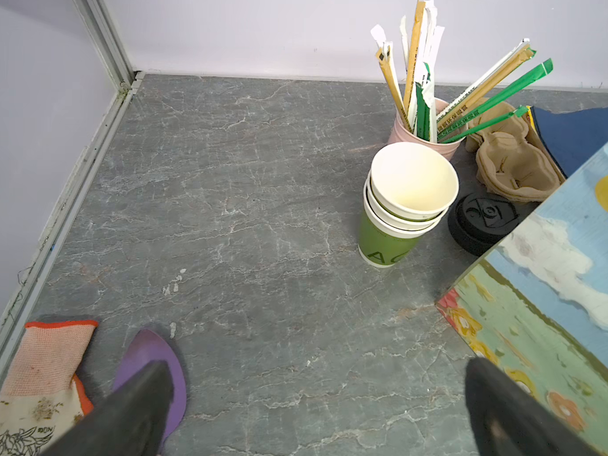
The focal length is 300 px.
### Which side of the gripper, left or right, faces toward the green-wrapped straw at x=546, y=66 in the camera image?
right

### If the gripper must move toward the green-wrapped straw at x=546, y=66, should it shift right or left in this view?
right

